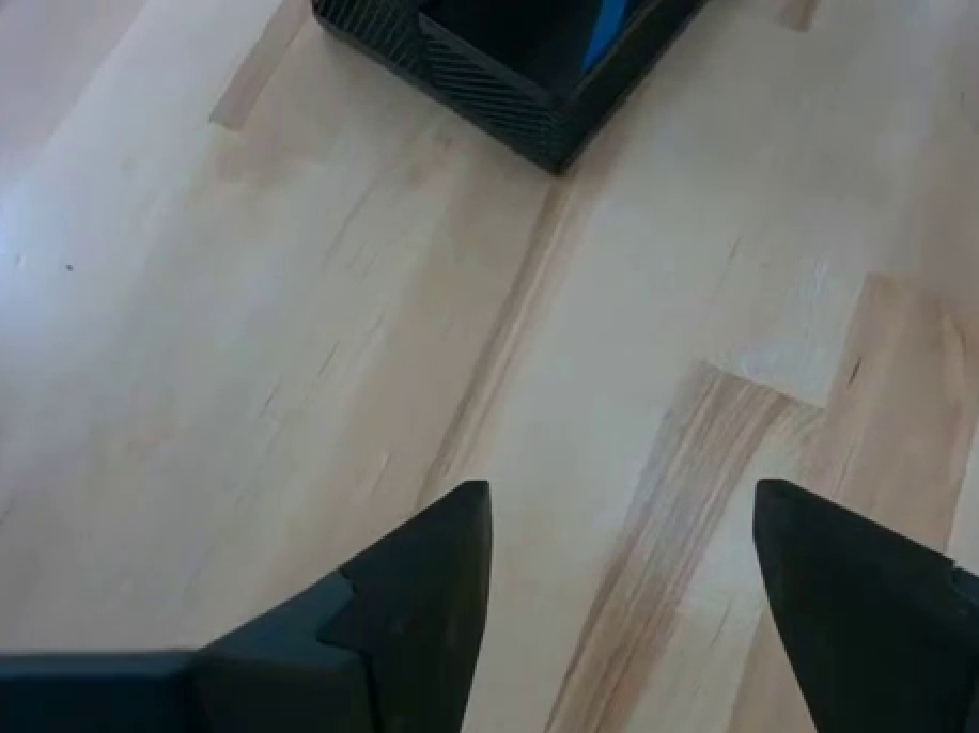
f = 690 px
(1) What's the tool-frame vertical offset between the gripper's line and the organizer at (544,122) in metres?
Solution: 0.060 m up
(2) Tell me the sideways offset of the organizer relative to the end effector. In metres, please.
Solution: 0.016 m left
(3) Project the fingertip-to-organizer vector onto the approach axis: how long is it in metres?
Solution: 0.120 m
